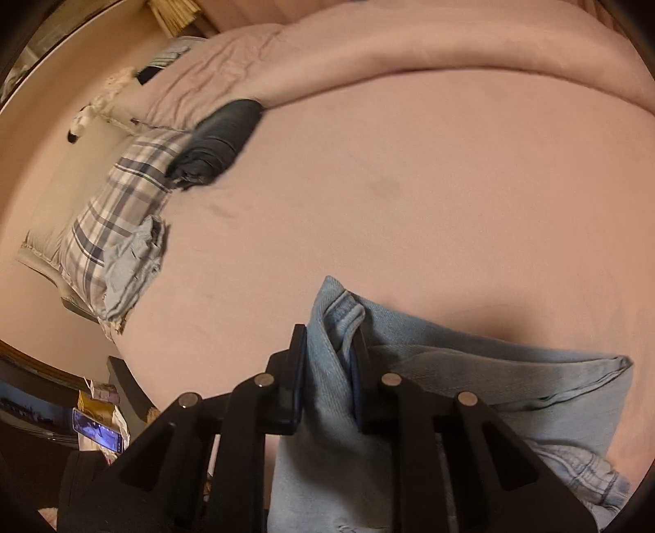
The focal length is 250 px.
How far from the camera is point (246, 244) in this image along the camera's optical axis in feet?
1.011

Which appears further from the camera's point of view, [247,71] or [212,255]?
[247,71]

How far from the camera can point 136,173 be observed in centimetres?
49.8

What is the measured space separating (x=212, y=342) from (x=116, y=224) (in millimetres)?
501

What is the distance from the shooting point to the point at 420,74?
30.7 cm

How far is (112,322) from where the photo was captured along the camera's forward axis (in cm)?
39.6

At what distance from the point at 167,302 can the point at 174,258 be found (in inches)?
3.54

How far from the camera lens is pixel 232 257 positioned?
1.016ft

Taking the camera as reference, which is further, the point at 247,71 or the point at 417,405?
the point at 247,71

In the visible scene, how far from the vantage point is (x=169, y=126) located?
0.610 metres

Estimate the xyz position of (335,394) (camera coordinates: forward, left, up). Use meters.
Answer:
(0.094, -0.004, -0.049)

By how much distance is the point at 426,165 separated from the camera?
235mm

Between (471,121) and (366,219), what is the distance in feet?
0.622

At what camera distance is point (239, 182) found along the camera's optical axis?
1.296 feet

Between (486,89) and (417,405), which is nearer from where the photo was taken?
(417,405)

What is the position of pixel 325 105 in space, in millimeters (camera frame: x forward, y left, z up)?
(393, 1, 314)

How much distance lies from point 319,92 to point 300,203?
330 mm

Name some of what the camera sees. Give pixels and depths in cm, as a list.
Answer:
- crumpled light-blue cloth [131,263]: 39.1 cm
- rolled dark denim garment [221,140]: 43.5 cm
- blue-and-white plaid pillow [119,205]: 47.3 cm
